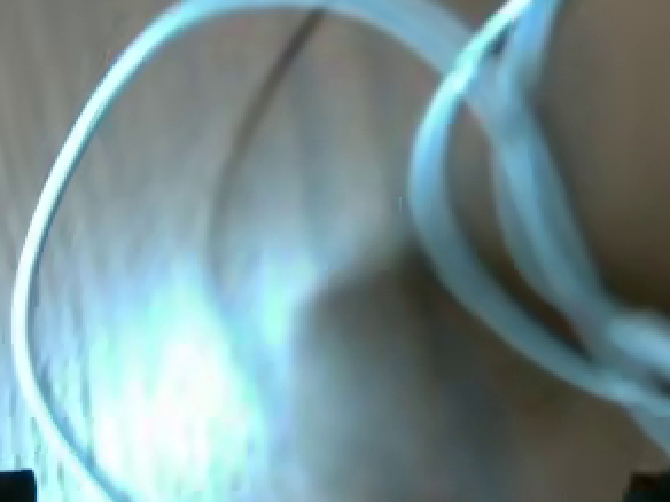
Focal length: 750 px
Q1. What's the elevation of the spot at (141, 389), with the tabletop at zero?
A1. Its height is 0.000 m.

